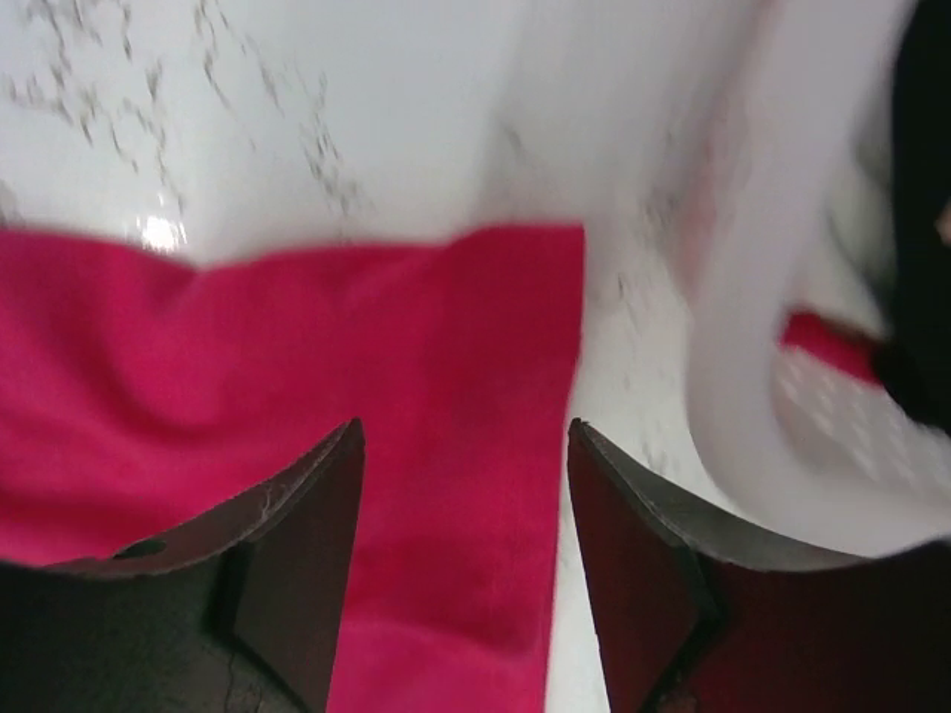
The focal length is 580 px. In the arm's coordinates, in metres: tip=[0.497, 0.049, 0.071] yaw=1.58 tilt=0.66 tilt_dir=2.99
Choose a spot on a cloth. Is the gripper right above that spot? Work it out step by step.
Cloth: pixel (164, 385)
Where the gripper would land: (449, 390)
Offset right in the image ≈ -0.090 m
Offset up in the image ≈ 0.007 m
Image right, in the arm's axes = (cos(yaw), sin(yaw)) = (cos(1.58), sin(1.58)) = (-0.009, 1.000)
Image up, in the arm's axes = (-sin(yaw), cos(yaw)) = (-1.000, -0.009)
Move = offset right × image right + offset up × image up = -0.090 × (-0.009, 1.000) + 0.007 × (-1.000, -0.009) = (-0.006, -0.090) m
Goal = tip + move = (0.497, 0.049) + (-0.006, -0.090) = (0.491, -0.041) m
Length of the move = √((-0.006)² + (-0.090)²) = 0.090 m
Lined up (within 0.02 m)? 0.090 ≥ 0.02, so no
